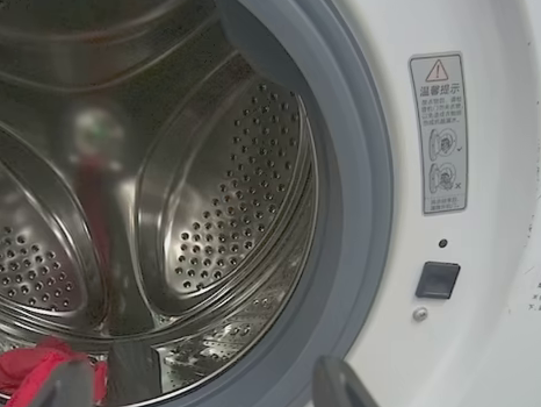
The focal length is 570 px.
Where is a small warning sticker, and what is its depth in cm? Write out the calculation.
Pixel: (439, 88)
Edge pixels: (435, 54), (450, 211)
Size in the image = √((450 - 435)² + (211 - 54)²) = 158 px
Real size ≈ 8.0 cm
Distance = focal length × real size / size in the image = 570 × 8.0 / 158 = 28.9 cm
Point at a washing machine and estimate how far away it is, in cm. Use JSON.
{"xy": [223, 129], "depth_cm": 54.2}
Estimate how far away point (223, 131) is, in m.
0.543
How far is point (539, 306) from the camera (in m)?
0.316
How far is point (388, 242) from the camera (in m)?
0.303
